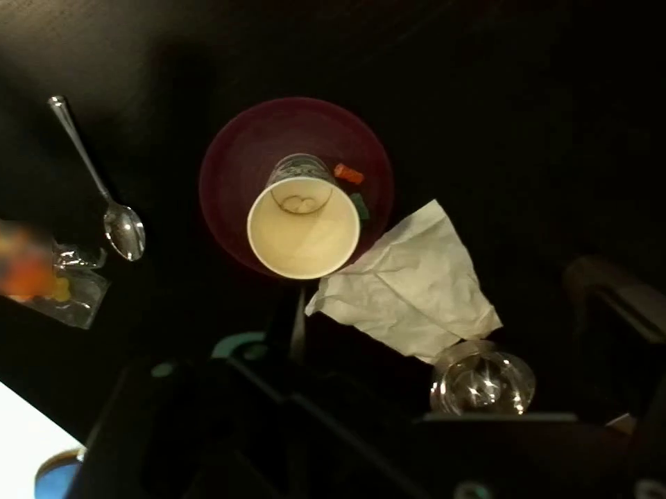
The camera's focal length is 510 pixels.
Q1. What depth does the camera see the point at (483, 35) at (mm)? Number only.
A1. 450

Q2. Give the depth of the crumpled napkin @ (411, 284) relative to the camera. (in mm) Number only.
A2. 556

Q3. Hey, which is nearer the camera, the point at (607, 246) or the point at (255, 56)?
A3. point at (255, 56)

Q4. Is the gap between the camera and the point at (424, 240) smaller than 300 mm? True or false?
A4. False

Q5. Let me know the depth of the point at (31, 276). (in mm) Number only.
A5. 514

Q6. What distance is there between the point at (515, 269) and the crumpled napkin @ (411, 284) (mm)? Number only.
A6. 117

